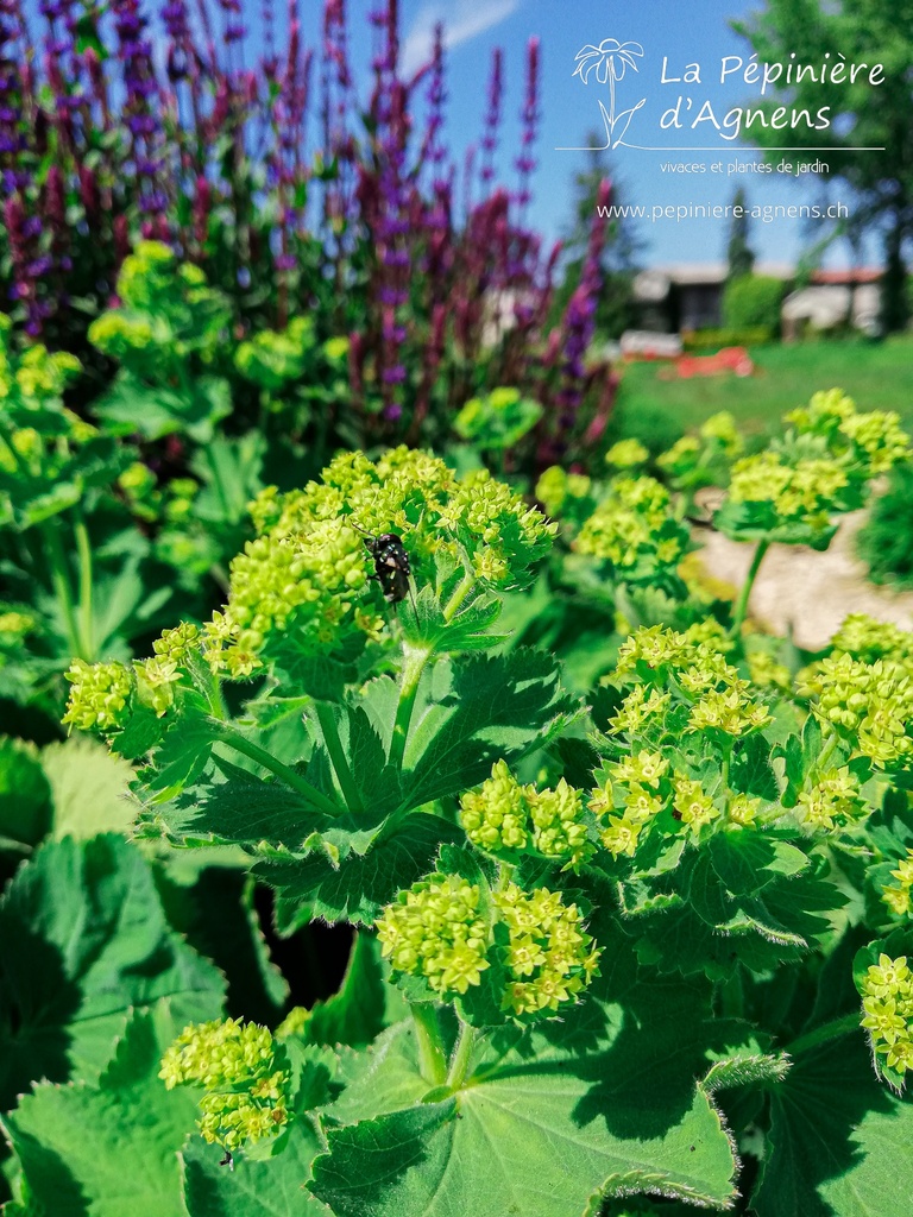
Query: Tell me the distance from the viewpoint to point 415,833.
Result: 15.8 centimeters
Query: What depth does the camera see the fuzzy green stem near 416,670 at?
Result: 15.1 centimeters
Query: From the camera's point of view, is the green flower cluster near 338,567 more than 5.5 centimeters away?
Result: Yes
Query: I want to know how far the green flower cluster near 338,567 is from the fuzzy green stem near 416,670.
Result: 2.0 centimeters
